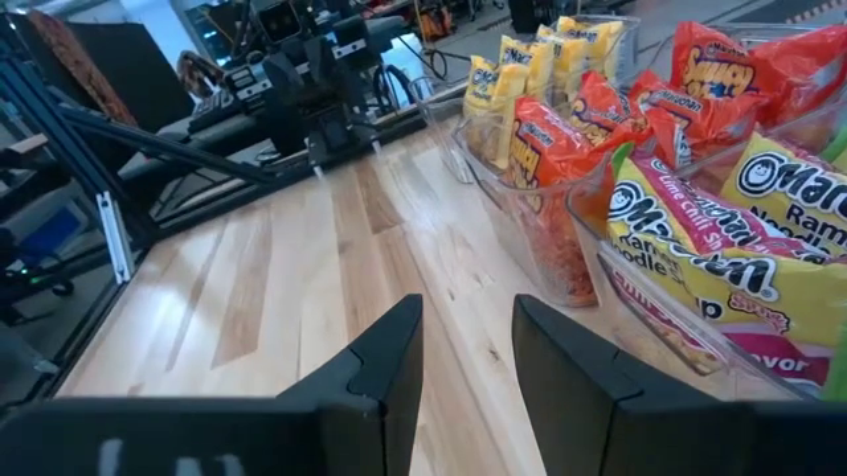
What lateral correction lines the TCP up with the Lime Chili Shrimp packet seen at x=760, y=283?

Right 10.1 cm

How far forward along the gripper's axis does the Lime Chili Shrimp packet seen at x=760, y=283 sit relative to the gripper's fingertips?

3.3 cm

